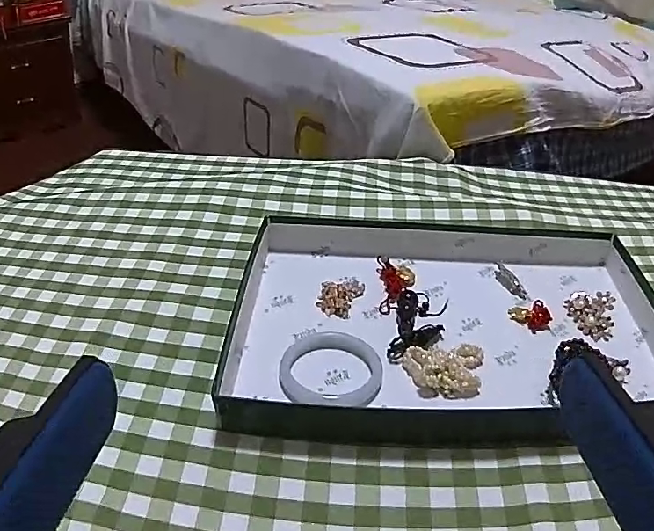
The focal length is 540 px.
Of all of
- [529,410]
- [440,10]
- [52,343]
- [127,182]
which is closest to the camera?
[529,410]

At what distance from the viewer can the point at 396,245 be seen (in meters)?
0.484

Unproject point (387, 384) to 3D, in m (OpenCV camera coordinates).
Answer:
(0.041, 0.082, 0.366)

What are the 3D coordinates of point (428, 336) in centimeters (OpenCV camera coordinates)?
(7.5, 5.3, 39.7)

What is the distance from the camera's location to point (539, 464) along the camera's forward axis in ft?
1.011

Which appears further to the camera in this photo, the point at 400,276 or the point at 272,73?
the point at 272,73

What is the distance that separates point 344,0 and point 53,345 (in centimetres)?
133.6

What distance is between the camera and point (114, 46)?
5.679ft

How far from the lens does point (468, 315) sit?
0.427m

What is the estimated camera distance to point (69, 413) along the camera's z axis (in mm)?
94

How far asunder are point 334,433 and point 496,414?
9.7 cm

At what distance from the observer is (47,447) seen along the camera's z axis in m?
0.084

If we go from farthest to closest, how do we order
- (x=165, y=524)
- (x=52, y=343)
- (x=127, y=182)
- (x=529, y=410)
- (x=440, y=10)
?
(x=440, y=10) > (x=127, y=182) > (x=52, y=343) > (x=529, y=410) > (x=165, y=524)

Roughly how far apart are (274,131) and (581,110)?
574mm

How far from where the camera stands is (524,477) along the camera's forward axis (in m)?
0.301

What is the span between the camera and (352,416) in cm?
30.8

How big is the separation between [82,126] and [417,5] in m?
1.452

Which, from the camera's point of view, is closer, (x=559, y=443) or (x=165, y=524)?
(x=165, y=524)

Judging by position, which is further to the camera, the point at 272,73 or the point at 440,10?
the point at 440,10

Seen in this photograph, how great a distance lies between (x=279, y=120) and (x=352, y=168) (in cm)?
34.7

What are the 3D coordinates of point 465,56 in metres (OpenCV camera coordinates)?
(0.244, -0.364, 0.883)

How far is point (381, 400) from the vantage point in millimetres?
355

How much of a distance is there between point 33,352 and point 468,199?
0.489 meters
